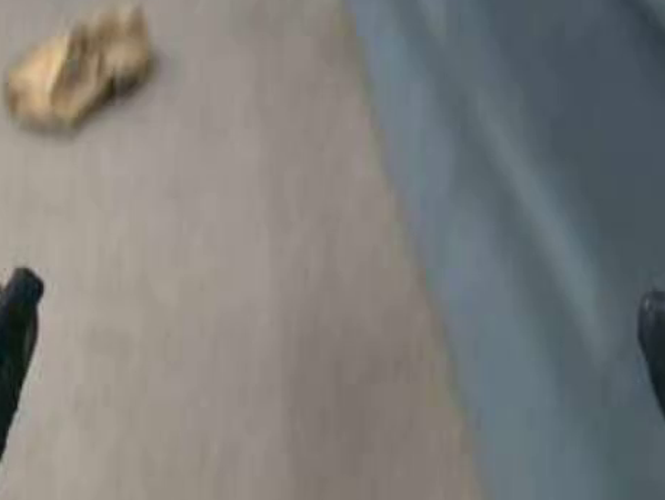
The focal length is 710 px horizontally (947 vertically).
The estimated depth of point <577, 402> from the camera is 32.8 centimeters.
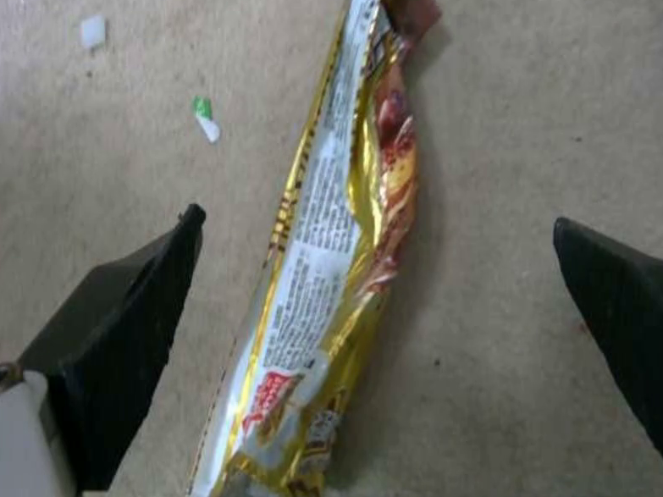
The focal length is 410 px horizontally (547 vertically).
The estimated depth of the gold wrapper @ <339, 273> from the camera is 17.0 centimeters.
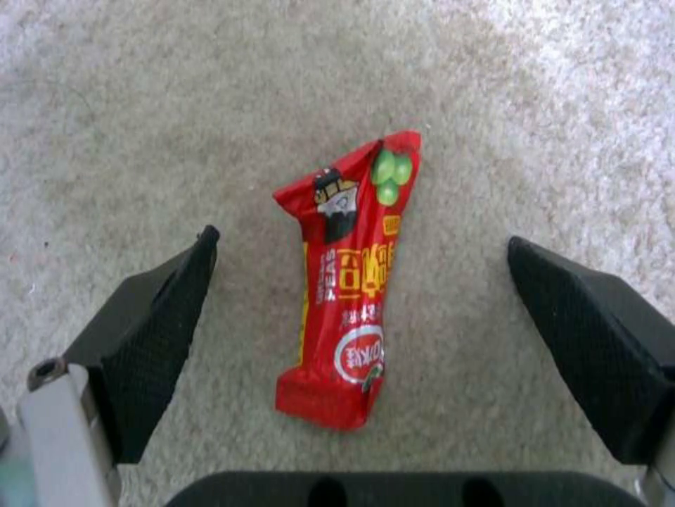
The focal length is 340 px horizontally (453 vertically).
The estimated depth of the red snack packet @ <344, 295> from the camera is 10.6 centimeters.
